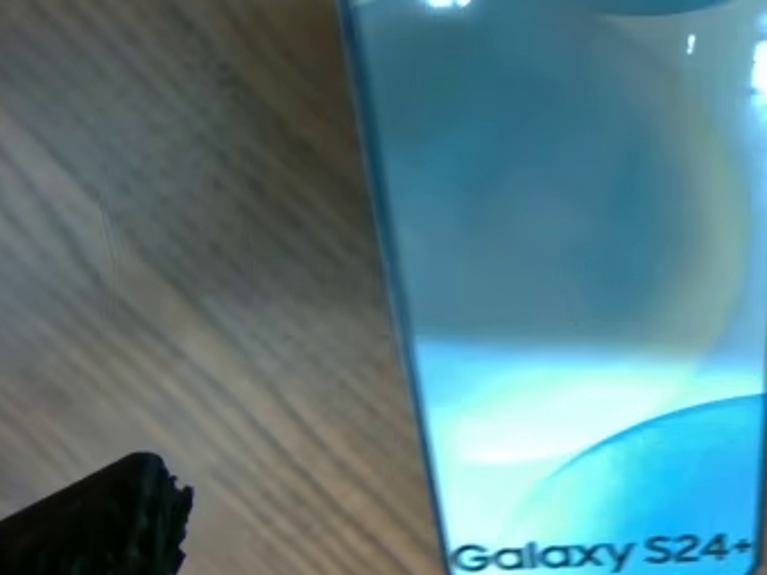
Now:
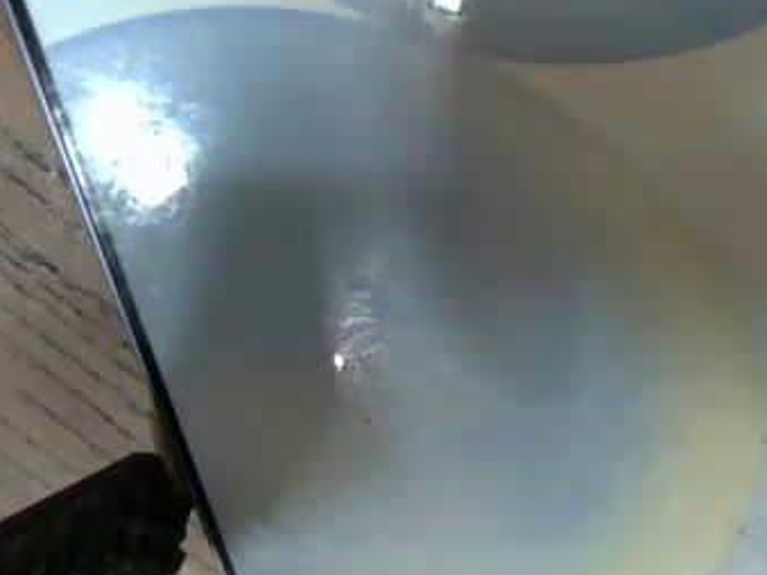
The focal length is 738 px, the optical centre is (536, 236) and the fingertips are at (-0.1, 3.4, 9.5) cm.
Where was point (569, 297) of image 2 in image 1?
[633, 158]
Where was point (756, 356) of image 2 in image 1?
[739, 190]
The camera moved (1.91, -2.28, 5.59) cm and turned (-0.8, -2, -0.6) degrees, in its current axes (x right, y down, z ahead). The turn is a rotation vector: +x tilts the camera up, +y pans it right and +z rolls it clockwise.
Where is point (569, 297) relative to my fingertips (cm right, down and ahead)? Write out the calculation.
Match in image 1: (633, 158)
Lens distortion: small
Without the rotation = (633, 158) rotated by (0.8, 2, 0.6) degrees = (660, 148)
Disparity in y = 148 - 297 = -149 px
Pixels from centre = 148 - 236 = -88 px
Depth = (focal length * move down - pixels from centre * move ahead) / disparity = (738 * (-2.28) - (-88) * 5.59) / (-149) = (-1682.64 - (-491.92)) / (-149) = -1190.72 / (-149) = 8.0 cm
Right of the camera = (x - centre x) * depth / focal length = (569 - 536) * 8.0 / 738 = 0.4 cm
Down from the camera = (y - centre y) * depth / focal length = (297 - 236) * 8.0 / 738 = 0.7 cm
Offset = (right, down, depth) - fingertips = (0.4, 0.7, 8.0) - (-0.1, 3.4, 9.5) = (0.5, -2.7, -1.5) cm
Between the fingers? no
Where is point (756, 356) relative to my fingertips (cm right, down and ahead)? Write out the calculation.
Match in image 1: (739, 190)
Lens distortion: small
Without the rotation = (739, 190) rotated by (0.8, 2, 0.6) degrees = (768, 181)
Disparity in y = 181 - 356 = -175 px
Pixels from centre = 181 - 236 = -55 px
Depth = (focal length * move down - pixels from centre * move ahead) / disparity = (738 * (-2.28) - (-55) * 5.59) / (-175) = (-1682.64 - (-307.45)) / (-175) = -1375.19 / (-175) = 7.9 cm
Right of the camera = (x - centre x) * depth / focal length = (756 - 536) * 7.9 / 738 = 2.4 cm
Down from the camera = (y - centre y) * depth / focal length = (356 - 236) * 7.9 / 738 = 1.3 cm
Offset = (right, down, depth) - fingertips = (2.4, 1.3, 7.9) - (-0.1, 3.4, 9.5) = (2.5, -2.1, -1.6) cm
Between the fingers? no
